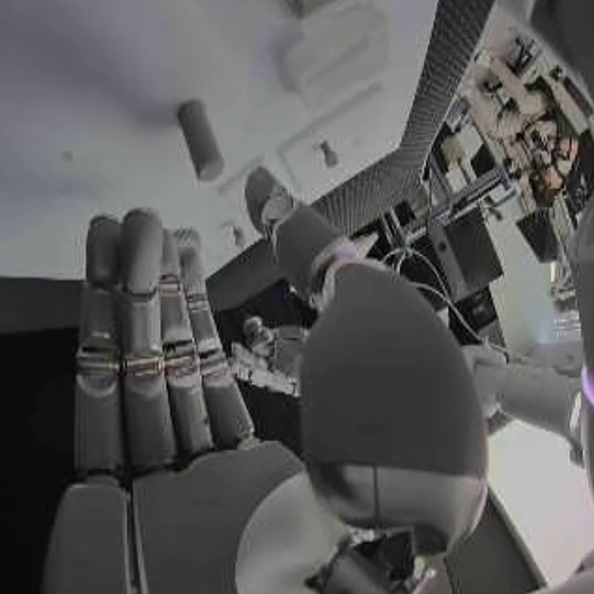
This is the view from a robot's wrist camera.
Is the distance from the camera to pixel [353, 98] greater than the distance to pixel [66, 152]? Yes
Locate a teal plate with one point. This image doesn't seem to have a teal plate in it.
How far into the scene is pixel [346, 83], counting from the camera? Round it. Depth: 7 in.
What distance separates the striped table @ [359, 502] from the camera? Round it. I can't see the striped table here.
